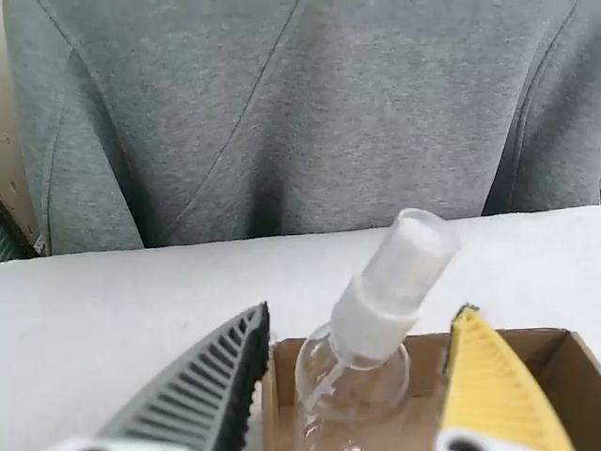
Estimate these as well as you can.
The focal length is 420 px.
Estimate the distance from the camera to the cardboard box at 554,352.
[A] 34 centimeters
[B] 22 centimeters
[B]
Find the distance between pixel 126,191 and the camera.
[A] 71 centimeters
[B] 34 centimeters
[B]
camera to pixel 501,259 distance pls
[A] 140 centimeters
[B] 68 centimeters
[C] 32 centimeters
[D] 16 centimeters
[C]
